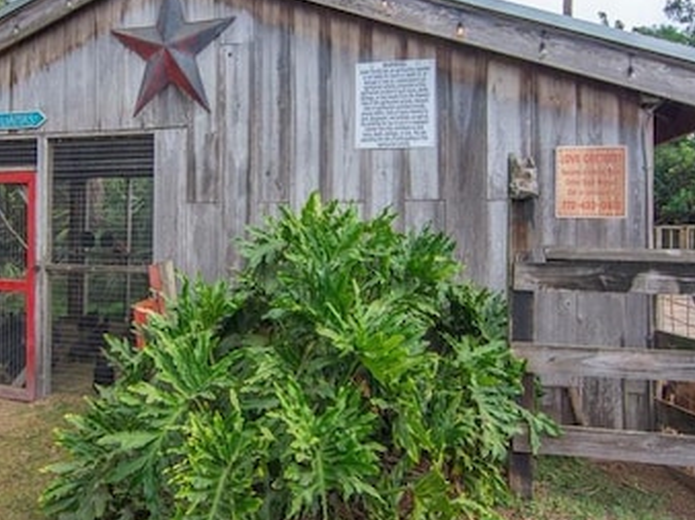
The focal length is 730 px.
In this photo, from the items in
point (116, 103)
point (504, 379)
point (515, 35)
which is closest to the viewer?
point (504, 379)

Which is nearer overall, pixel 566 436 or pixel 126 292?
pixel 566 436

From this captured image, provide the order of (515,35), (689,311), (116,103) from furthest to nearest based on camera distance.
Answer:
(689,311) → (116,103) → (515,35)

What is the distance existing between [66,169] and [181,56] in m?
1.35

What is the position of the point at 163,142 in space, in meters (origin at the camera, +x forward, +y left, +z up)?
(5.41, 1.41, 0.90)

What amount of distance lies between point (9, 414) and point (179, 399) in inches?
121

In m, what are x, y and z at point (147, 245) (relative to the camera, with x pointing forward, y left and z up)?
(5.54, 1.57, 0.11)

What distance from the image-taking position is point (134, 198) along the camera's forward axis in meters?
5.63

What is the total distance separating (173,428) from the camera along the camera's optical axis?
9.69 ft

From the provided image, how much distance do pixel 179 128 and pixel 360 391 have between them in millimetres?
2965

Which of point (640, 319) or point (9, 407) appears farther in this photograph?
point (9, 407)

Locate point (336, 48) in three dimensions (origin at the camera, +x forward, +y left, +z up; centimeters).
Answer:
(503, 8, 147)

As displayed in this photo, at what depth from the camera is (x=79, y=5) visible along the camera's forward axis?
541 cm

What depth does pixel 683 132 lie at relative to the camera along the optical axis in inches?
225

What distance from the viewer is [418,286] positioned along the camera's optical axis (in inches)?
144

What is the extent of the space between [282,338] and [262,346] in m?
0.10

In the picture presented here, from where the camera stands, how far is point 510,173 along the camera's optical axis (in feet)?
12.9

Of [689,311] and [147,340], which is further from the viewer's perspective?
[689,311]

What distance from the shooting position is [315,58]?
508cm

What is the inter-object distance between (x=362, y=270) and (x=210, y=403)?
947 millimetres

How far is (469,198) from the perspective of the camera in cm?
489

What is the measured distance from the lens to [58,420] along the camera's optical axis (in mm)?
5242

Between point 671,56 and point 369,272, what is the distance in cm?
223
